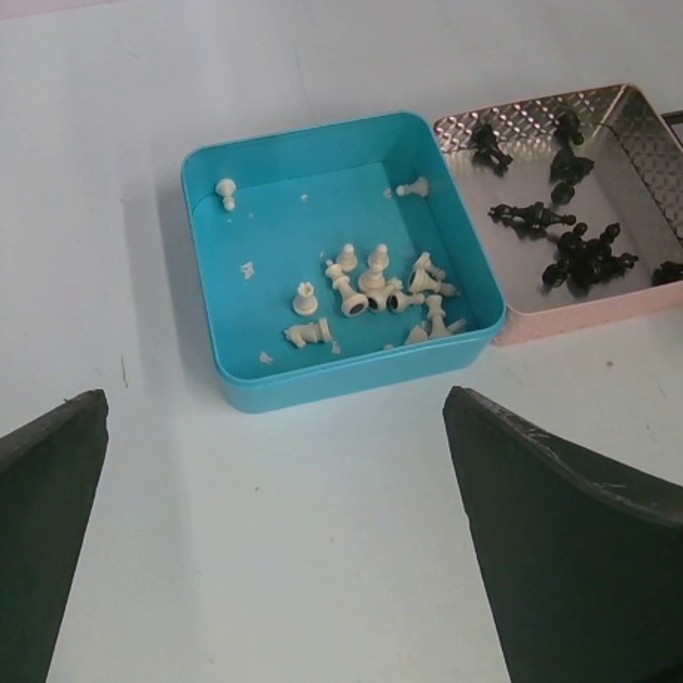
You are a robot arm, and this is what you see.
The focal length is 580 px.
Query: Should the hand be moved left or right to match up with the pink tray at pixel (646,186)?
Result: With the gripper as reference, the pink tray at pixel (646,186) sits to the right.
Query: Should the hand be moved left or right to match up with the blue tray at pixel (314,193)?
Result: With the gripper as reference, the blue tray at pixel (314,193) sits to the right.
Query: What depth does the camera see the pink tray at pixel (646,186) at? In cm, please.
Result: The z-distance from the camera to the pink tray at pixel (646,186) is 45.3 cm.
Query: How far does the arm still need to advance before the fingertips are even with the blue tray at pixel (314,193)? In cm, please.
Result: The fingertips would draw level with the blue tray at pixel (314,193) after a forward move of 29.6 cm.
